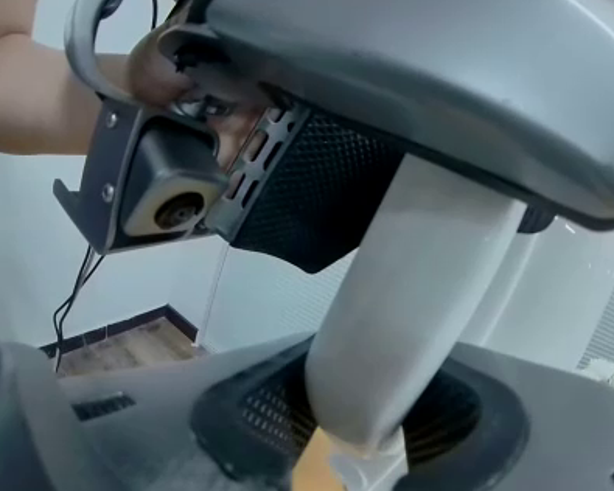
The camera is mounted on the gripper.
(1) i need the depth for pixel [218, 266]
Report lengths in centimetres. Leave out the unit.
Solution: 107.5
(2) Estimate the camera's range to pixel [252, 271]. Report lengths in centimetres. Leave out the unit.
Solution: 100.8
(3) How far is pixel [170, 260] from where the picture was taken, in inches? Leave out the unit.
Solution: 46.4
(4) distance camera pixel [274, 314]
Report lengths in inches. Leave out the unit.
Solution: 39.0
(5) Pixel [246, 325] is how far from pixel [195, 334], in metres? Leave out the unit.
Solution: 0.331
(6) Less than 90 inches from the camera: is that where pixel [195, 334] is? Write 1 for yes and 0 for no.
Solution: 1
